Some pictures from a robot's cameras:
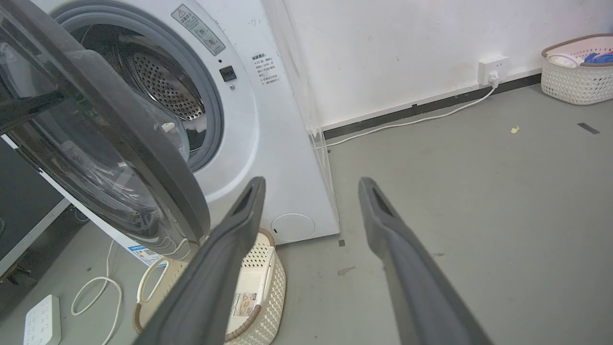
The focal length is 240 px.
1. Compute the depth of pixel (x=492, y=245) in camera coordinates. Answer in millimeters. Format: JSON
{"answer_mm": 510}
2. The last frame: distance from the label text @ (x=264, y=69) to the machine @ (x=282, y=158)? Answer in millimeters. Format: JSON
{"answer_mm": 171}
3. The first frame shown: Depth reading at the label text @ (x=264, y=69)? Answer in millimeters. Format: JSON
{"answer_mm": 370}
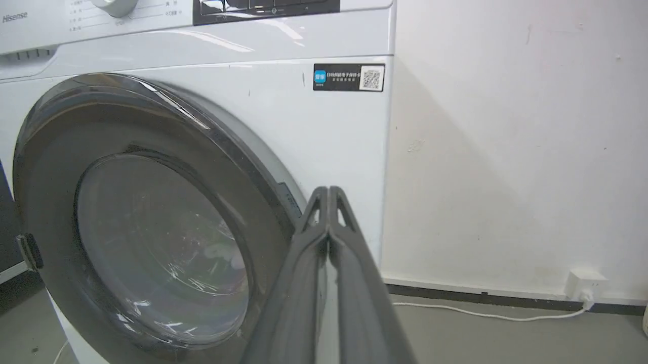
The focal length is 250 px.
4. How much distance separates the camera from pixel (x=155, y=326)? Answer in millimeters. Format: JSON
{"answer_mm": 377}
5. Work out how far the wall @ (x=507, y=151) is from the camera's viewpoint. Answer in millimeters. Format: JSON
{"answer_mm": 697}
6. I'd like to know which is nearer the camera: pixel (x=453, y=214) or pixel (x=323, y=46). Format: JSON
{"answer": "pixel (x=323, y=46)"}
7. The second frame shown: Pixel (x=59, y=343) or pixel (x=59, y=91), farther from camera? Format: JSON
{"answer": "pixel (x=59, y=343)"}
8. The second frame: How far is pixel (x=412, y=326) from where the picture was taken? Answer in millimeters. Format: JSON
{"answer_mm": 771}
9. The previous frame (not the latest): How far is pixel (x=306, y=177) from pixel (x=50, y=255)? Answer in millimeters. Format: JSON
{"answer_mm": 1371}
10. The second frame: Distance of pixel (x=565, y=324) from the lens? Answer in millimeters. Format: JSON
{"answer_mm": 738}
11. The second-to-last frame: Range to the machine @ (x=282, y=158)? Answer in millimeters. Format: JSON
{"answer_mm": 473}
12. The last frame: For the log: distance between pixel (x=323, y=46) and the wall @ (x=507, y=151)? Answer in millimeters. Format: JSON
{"answer_mm": 716}
